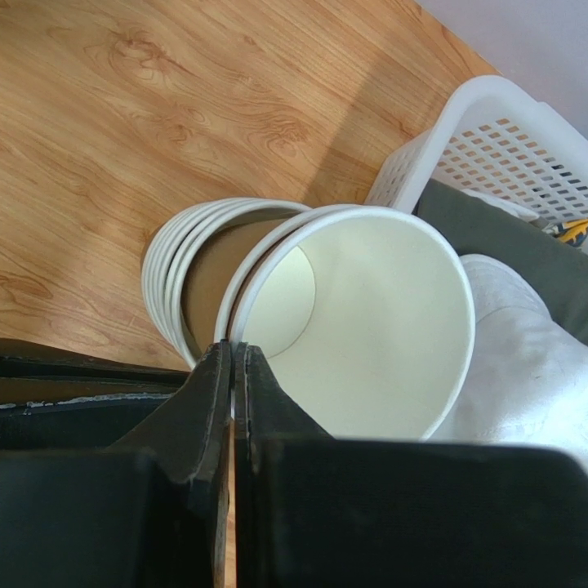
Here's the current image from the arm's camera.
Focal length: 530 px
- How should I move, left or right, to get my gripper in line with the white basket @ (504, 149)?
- right
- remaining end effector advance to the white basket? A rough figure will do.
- about 0.24 metres
